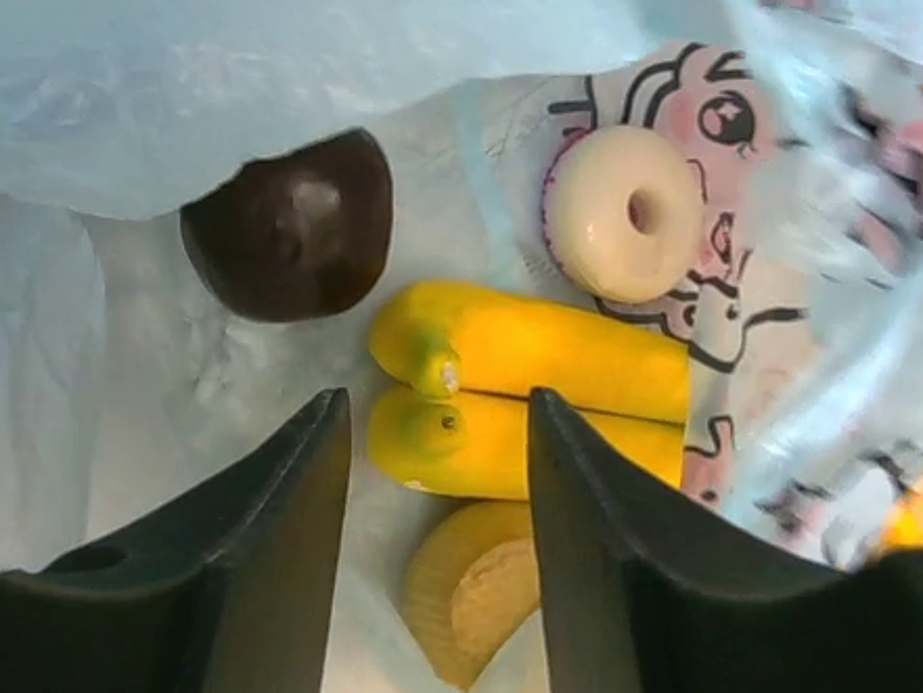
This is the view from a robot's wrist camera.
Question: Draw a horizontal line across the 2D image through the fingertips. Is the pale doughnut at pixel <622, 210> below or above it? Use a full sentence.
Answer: The pale doughnut at pixel <622, 210> appears above the fingertips in the 2D image.

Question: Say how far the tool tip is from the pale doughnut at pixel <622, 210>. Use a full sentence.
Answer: The gap between the jaw tips and the pale doughnut at pixel <622, 210> is about 18.7 cm.

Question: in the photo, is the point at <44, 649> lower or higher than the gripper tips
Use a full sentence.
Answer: In the photo, the point at <44, 649> appears lower than the gripper tips.

